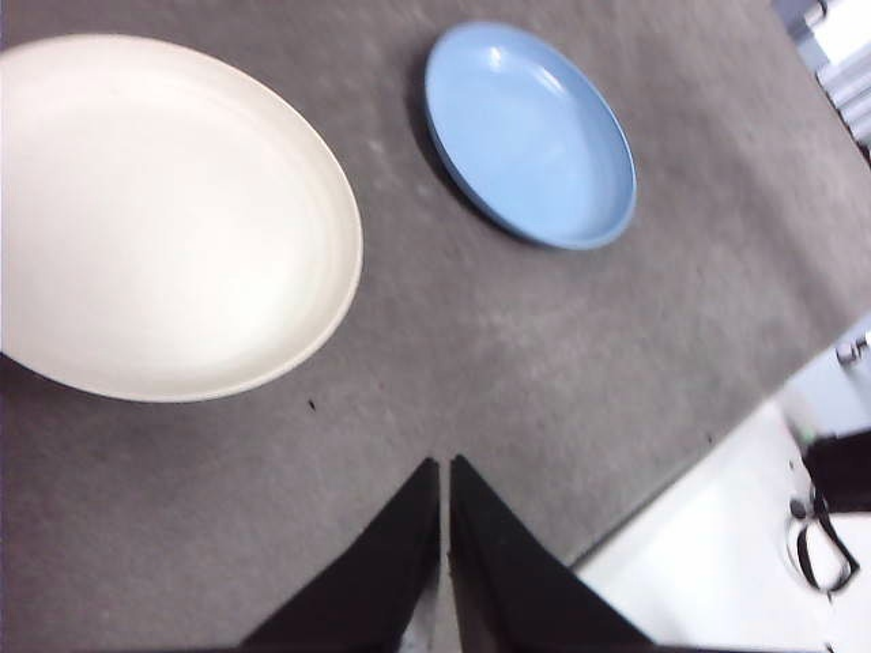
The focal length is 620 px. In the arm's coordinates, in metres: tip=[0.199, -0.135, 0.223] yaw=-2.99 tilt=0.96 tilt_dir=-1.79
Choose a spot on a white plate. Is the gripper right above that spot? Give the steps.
White plate: at (183, 238)
Spot straight below the gripper: (244, 588)
Gap right in the picture ≈ -0.061 m
Gap up in the picture ≈ 0.166 m
Picture right, in the arm's axes = (cos(yaw), sin(yaw)) = (cos(-2.99), sin(-2.99)) = (-0.989, -0.151)
Picture up, in the arm's axes = (-sin(yaw), cos(yaw)) = (0.151, -0.989)
Move = gap right × picture right + gap up × picture up = -0.061 × (-0.989, -0.151) + 0.166 × (0.151, -0.989) = (0.085, -0.155) m
New position = tip + move = (0.199, -0.135) + (0.085, -0.155) = (0.284, -0.290) m
Length of the move = √(0.085² + (-0.155)²) = 0.177 m
Lined up (within 0.02 m)? 0.177 ≥ 0.02, so no
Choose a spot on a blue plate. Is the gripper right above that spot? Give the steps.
Blue plate: at (527, 136)
Spot straight below the gripper: (244, 588)
Gap right in the picture ≈ 0.168 m
Gap up in the picture ≈ 0.347 m
Picture right, in the arm's axes = (cos(yaw), sin(yaw)) = (cos(-2.99), sin(-2.99)) = (-0.989, -0.151)
Picture up, in the arm's axes = (-sin(yaw), cos(yaw)) = (0.151, -0.989)
Move = gap right × picture right + gap up × picture up = 0.168 × (-0.989, -0.151) + 0.347 × (0.151, -0.989) = (-0.114, -0.369) m
New position = tip + move = (0.199, -0.135) + (-0.114, -0.369) = (0.085, -0.504) m
Length of the move = √((-0.114)² + (-0.369)²) = 0.386 m
Lined up (within 0.02 m)? 0.386 ≥ 0.02, so no
